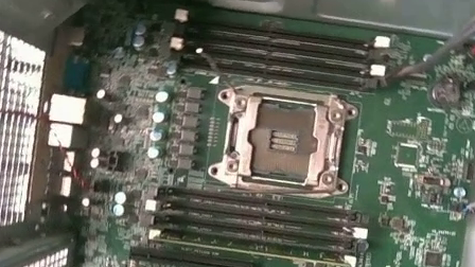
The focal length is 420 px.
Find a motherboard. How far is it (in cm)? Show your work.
Pixel: (258, 152)
Endpoints: (86, 181), (468, 185)
Size in the image = sqrt((468 - 86)**2 + (185 - 181)**2) = 382 px
Real size ~ 28.5 cm
Depth = focal length * real size / size in the image = 420 * 28.5 / 382 = 31.3 cm
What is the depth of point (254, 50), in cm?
31.0
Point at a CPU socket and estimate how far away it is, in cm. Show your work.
Pixel: (283, 134)
Endpoints: (226, 135), (340, 147)
Size in the image = sqrt((340 - 226)**2 + (147 - 135)**2) = 115 px
Real size ~ 8.3 cm
Depth = focal length * real size / size in the image = 420 * 8.3 / 115 = 30.3 cm
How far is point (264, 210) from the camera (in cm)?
30.9
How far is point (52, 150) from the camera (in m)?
0.294
